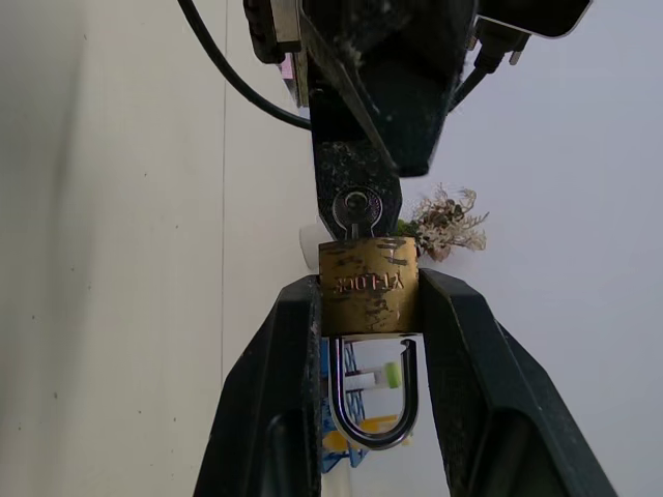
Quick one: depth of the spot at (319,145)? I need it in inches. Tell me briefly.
4.6 in from the camera.
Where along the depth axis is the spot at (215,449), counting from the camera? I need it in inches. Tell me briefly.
About 2.3 in.
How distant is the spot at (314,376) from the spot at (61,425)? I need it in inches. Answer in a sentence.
I'd say 5.7 in.
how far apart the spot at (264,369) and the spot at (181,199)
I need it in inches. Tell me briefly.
roughly 9.3 in
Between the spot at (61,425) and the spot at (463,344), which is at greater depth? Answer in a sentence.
The spot at (61,425) is the farther one.
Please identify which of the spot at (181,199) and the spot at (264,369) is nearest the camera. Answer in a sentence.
It's the spot at (264,369).
